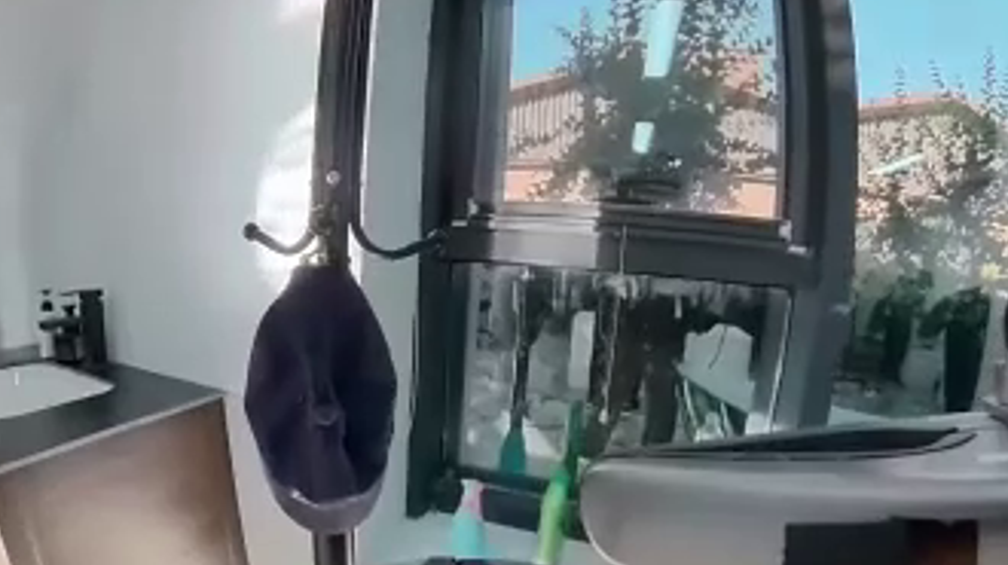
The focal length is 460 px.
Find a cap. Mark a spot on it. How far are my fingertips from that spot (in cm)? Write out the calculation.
Where the fingertips would meet: pixel (477, 553), depth ≈ 11.0 cm
Cap: pixel (322, 395), depth ≈ 32.6 cm
Forward = object depth − fingertip depth = 32.6 − 11.0 = 21.6 cm
Right of the fingertips ≈ -9.7 cm
Down from the fingertips ≈ -1.5 cm
Total distance = √(forward² + right² + down²) = √(21.6² + (-9.7)² + (-1.5)²) = 23.7 cm
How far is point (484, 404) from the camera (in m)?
1.14
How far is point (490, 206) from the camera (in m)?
0.90
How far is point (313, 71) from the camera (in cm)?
68.3
